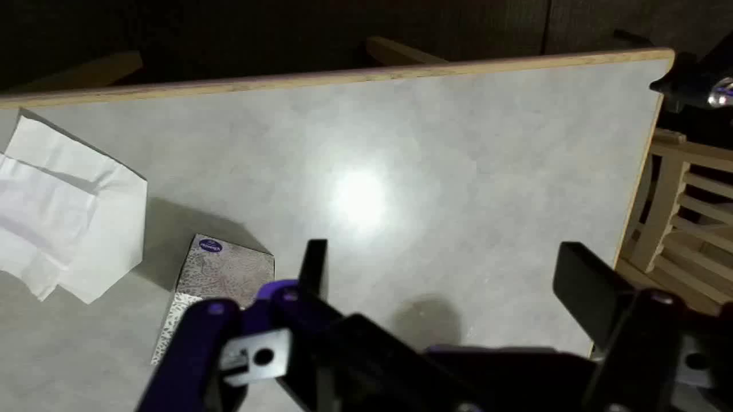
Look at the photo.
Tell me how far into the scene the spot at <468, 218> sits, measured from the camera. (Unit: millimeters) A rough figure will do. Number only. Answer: 645
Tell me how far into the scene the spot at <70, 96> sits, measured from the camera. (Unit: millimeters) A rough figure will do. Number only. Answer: 470
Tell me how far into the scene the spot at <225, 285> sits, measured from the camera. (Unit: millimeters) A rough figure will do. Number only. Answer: 494
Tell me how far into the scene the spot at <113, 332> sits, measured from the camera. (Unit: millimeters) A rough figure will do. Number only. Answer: 619
